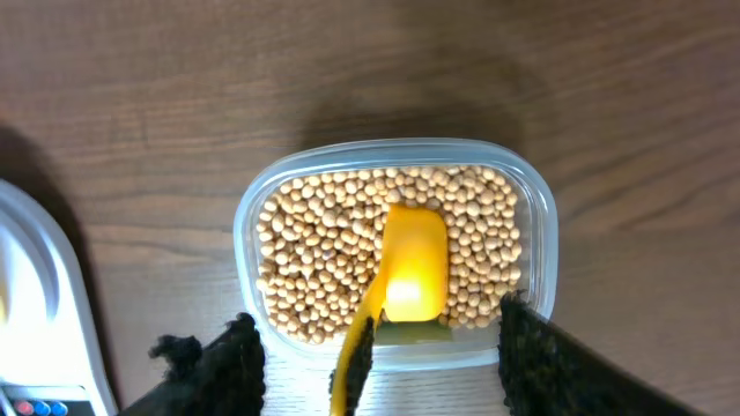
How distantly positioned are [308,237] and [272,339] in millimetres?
59

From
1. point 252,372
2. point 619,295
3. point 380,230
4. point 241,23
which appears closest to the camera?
point 252,372

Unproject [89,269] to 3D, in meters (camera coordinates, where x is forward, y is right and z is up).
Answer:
(0.280, -0.209, -0.048)

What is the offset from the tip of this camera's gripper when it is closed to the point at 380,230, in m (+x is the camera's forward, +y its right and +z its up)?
(0.114, 0.008, 0.021)

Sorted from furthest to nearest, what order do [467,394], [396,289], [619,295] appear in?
1. [467,394]
2. [619,295]
3. [396,289]

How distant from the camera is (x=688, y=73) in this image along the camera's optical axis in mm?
227

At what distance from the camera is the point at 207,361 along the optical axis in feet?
0.241

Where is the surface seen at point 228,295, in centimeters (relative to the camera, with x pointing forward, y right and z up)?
(27.9, -10.3, -6.7)

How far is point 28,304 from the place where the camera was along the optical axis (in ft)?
0.813

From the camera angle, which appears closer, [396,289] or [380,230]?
[396,289]

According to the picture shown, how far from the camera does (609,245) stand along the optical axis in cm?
25.5

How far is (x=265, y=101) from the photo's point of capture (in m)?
0.245

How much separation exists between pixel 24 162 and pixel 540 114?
0.354m

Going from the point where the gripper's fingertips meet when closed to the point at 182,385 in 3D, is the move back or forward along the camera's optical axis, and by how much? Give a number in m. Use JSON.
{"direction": "back", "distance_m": 0.029}

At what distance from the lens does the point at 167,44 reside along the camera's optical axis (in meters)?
0.239

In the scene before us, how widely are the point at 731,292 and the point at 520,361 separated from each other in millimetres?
293

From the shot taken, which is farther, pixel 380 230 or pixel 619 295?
pixel 619 295

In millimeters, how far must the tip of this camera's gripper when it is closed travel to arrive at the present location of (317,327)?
122

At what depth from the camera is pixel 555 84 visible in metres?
0.233

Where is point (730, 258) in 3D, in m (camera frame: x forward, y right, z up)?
(0.252, 0.247, -0.035)

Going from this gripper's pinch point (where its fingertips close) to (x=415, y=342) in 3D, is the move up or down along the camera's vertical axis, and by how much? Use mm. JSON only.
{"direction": "down", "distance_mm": 40}

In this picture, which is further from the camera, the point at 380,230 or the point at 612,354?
the point at 612,354

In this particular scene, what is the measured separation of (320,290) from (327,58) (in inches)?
5.62

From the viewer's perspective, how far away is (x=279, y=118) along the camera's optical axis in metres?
0.247

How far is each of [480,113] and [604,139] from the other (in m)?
0.081

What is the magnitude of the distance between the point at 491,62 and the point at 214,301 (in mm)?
255

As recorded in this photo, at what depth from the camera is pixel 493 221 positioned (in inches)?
7.72
